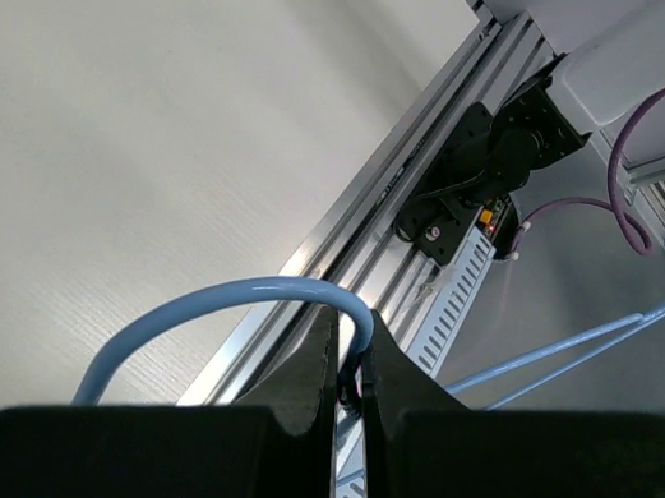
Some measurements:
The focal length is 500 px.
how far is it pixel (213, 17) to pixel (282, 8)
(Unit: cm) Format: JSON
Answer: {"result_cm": 6.9}
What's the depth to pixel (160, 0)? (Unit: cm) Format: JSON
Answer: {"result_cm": 38.2}
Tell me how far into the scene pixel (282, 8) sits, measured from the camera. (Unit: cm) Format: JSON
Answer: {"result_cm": 44.1}
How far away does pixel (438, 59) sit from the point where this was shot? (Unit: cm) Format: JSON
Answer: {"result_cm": 54.3}
